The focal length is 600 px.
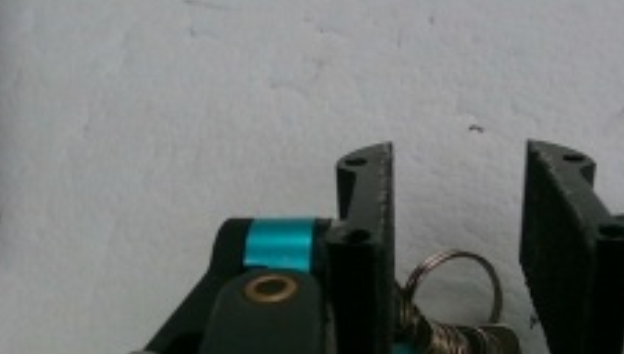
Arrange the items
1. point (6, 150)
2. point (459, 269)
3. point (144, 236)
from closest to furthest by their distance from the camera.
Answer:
point (459, 269), point (144, 236), point (6, 150)

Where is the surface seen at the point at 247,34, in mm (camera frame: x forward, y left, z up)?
(159, 15, 35)

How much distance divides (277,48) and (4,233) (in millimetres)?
74

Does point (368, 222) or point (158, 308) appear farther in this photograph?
point (158, 308)

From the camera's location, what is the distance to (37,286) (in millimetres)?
134

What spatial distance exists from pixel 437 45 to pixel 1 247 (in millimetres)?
107

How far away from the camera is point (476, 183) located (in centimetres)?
12.2

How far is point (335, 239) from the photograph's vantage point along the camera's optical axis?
0.078 meters

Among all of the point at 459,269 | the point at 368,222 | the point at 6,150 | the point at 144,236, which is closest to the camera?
the point at 368,222

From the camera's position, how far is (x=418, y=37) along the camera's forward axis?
14.5cm

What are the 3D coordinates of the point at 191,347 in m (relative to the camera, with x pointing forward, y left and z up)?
(0.074, 0.014, -0.021)

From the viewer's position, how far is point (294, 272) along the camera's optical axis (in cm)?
7.6

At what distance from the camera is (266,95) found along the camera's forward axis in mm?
147

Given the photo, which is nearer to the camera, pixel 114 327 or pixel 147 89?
pixel 114 327

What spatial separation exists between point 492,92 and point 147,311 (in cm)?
8.7

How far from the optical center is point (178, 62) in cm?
15.9

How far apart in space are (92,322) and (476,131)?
0.088 metres

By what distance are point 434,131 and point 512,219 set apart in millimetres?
27

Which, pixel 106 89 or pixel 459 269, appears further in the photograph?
pixel 106 89

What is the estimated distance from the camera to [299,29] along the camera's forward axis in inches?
6.12

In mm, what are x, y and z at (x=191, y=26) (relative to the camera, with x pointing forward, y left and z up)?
(165, 30, 38)

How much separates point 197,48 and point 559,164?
10.1 centimetres

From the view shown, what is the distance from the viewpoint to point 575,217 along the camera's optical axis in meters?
0.076
